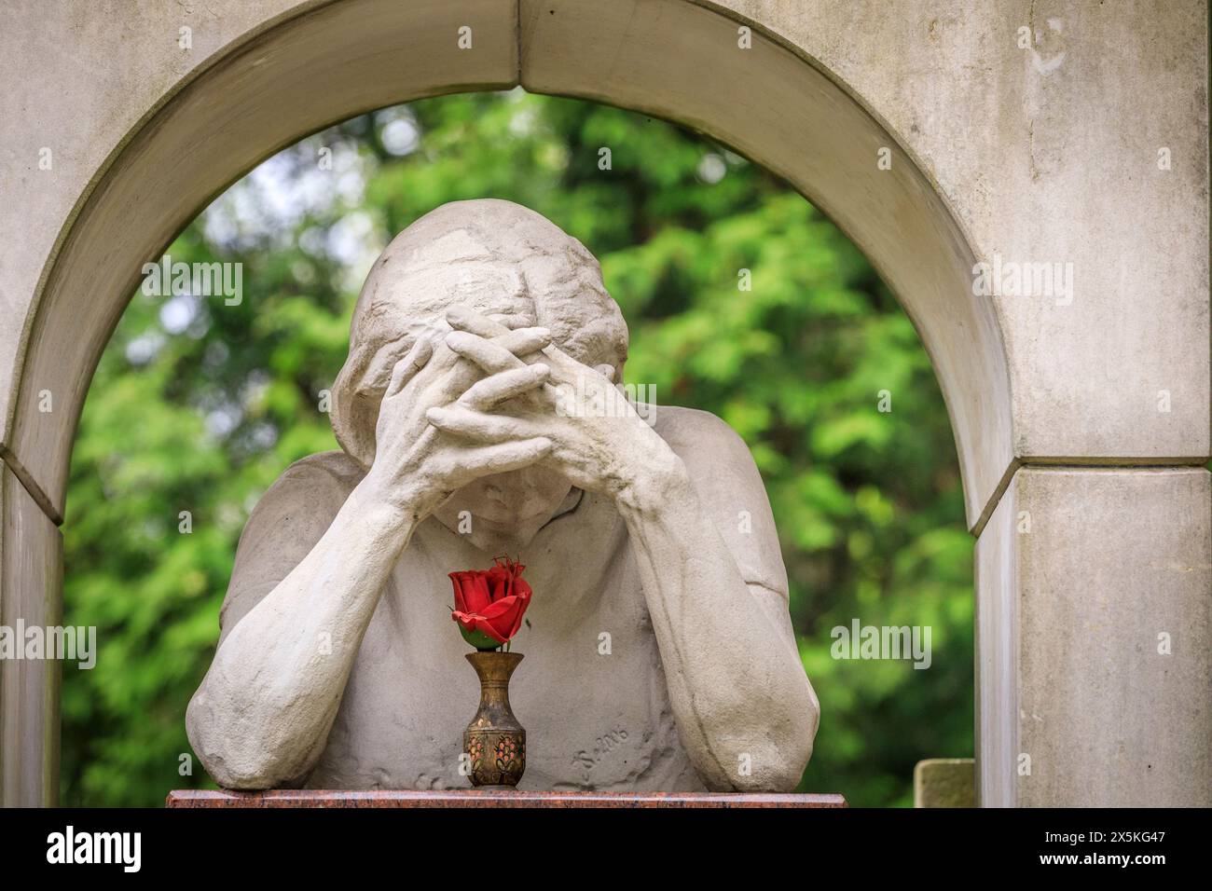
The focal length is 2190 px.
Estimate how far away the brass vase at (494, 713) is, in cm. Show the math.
Edge pixels: (495, 651), (494, 789)
Real size ≈ 35.1 cm
Size in the image = √((495 - 494)² + (789 - 651)²) = 138 px
Distance from the camera = focal length × real size / size in the image = 2190 × 35.1 / 138 = 557.0 cm
